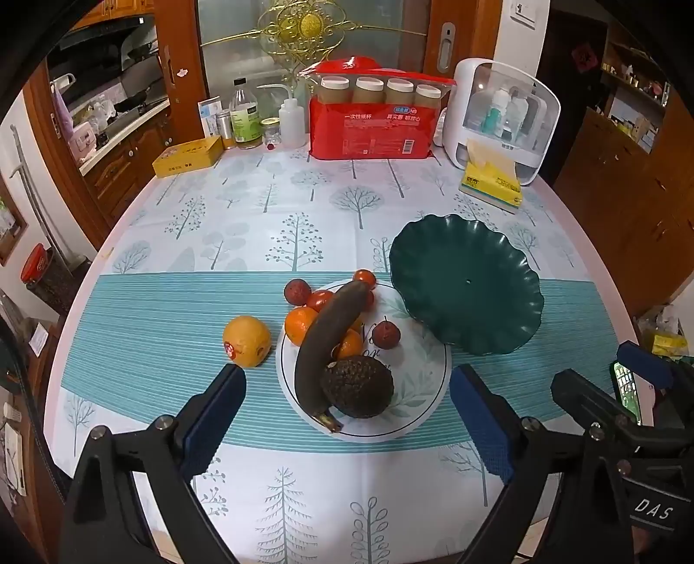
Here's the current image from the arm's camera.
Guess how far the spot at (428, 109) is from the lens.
about 44.6 centimetres

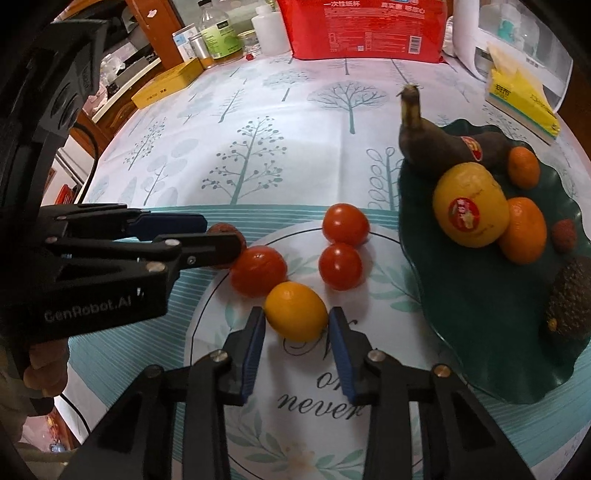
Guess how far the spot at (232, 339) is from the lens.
about 8.8 centimetres

